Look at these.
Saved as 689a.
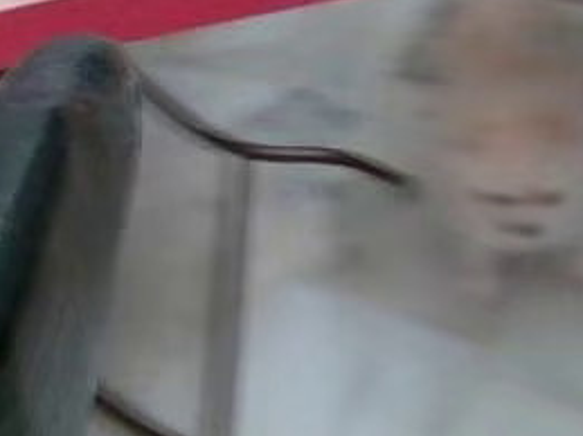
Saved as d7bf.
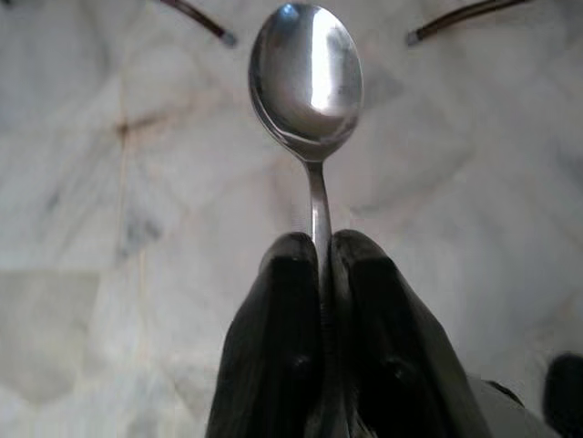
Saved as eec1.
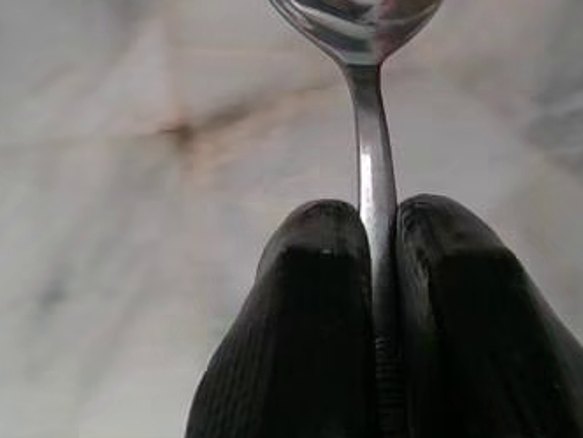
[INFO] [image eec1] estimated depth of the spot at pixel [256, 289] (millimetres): 75
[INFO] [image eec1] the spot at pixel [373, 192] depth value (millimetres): 100
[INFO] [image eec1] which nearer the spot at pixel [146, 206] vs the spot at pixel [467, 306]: spot at pixel [467, 306]
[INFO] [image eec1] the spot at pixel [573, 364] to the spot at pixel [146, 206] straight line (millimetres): 761
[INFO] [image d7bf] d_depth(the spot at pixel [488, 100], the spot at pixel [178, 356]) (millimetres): 116
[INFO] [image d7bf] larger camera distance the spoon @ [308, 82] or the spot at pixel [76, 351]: spot at pixel [76, 351]
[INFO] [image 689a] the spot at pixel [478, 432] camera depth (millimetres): 949
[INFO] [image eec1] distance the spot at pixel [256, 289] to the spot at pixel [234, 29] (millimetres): 768
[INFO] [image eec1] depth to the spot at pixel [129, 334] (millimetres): 790
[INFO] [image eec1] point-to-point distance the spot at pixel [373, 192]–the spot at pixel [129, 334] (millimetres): 726
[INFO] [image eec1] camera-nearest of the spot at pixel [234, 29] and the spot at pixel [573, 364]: spot at pixel [573, 364]
